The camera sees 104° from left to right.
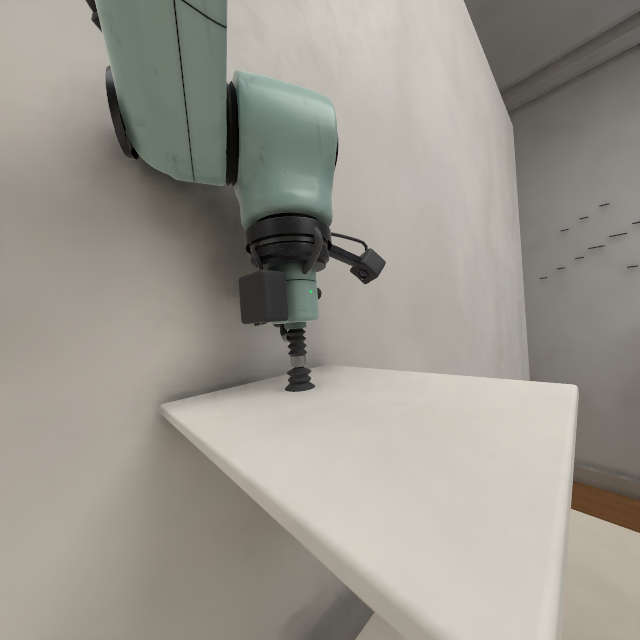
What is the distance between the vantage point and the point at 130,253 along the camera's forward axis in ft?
0.62

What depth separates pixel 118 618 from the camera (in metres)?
0.17

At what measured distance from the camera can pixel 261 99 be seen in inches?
6.39

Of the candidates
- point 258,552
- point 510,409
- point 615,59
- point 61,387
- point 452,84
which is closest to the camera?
point 510,409

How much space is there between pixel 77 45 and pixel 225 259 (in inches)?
6.59

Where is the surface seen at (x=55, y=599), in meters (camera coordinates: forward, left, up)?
(0.154, 0.163, -0.172)

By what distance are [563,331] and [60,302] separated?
93.84 inches

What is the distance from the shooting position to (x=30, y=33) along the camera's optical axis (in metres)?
0.16

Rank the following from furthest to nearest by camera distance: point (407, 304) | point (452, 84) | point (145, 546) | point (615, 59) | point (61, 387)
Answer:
point (615, 59), point (452, 84), point (407, 304), point (145, 546), point (61, 387)

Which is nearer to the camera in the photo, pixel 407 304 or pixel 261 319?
pixel 261 319

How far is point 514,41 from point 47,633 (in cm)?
261.9

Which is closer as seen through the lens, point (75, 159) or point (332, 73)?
point (75, 159)

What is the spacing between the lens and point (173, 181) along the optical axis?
0.21 meters

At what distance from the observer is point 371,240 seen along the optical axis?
405 millimetres

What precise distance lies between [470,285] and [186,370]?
2.592 feet

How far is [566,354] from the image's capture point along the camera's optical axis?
5.534 feet

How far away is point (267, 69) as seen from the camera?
11.10 inches

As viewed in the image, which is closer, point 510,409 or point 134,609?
point 510,409

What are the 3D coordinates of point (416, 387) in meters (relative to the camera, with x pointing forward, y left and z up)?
(0.176, -0.068, -0.048)

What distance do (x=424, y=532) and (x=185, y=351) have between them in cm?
20.7

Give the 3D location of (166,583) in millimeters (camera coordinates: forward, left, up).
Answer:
(193, 119, -204)

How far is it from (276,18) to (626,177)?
2.28 m

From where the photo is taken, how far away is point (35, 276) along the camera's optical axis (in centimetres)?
15.5
